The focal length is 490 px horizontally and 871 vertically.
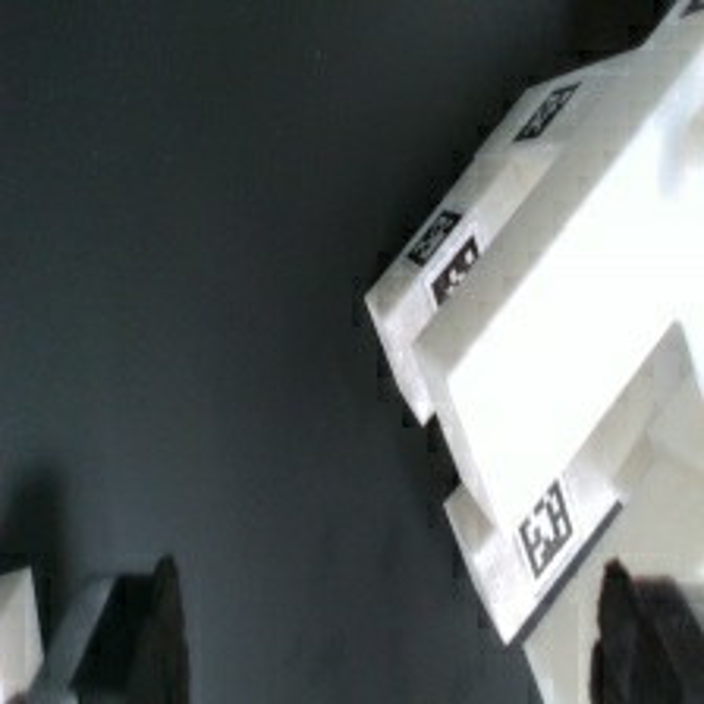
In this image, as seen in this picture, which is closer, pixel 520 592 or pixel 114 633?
pixel 114 633

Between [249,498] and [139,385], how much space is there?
0.053 m

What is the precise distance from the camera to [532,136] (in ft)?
0.602

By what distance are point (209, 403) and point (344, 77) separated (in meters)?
0.097

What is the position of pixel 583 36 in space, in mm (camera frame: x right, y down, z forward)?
(103, -79, 227)

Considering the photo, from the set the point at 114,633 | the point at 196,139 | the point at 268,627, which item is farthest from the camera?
the point at 268,627

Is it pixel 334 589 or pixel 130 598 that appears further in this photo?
pixel 334 589

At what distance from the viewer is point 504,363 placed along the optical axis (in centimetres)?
13.4

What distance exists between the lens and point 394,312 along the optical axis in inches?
7.51

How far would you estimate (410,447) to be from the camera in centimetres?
23.0

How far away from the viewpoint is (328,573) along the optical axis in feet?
0.751

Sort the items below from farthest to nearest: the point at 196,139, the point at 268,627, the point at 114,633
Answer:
the point at 268,627 > the point at 196,139 > the point at 114,633

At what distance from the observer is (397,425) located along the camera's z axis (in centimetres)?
22.8

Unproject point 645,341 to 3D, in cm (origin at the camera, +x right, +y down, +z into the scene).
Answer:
(7.9, -0.1, 13.7)

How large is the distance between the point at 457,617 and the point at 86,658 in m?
0.200

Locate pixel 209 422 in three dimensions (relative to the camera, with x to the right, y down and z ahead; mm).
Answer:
(-63, 18, 213)

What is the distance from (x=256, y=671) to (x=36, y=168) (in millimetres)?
149

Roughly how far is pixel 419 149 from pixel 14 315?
0.169 m

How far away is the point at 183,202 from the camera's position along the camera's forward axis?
203 mm

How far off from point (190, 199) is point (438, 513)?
13.7 cm

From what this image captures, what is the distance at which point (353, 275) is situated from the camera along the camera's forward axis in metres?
0.219

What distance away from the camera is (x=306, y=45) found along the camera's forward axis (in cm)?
20.6

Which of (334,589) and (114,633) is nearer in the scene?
(114,633)
